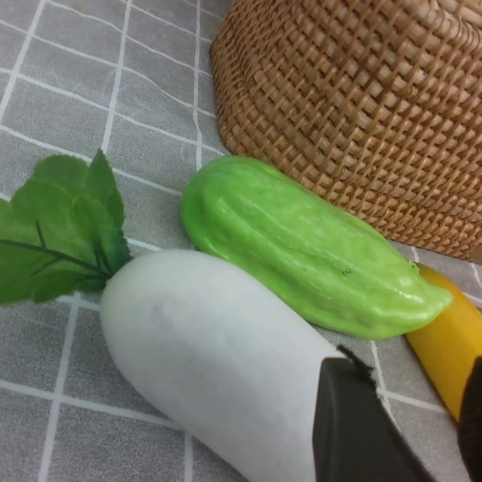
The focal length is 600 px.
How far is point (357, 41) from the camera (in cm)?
28.3
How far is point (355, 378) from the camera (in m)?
0.10
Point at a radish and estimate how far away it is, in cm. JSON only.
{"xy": [210, 354], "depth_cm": 19.0}
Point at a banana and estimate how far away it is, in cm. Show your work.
Pixel: (451, 335)
Endpoints: (417, 358), (480, 312)
Size in pixels = sqrt((480 - 417)^2 + (358 - 312)^2) = 78 px
Real size ≈ 4.1 cm
Depth = focal length * real size / size in pixels = 600 * 4.1 / 78 = 31.5 cm
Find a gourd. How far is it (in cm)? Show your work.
Pixel: (309, 248)
Endpoints: (192, 177), (421, 327)
Size in pixels = sqrt((421 - 192)^2 + (327 - 177)^2) = 274 px
Real size ≈ 13.1 cm
Depth = focal length * real size / size in pixels = 600 * 13.1 / 274 = 28.7 cm
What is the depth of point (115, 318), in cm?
19.3
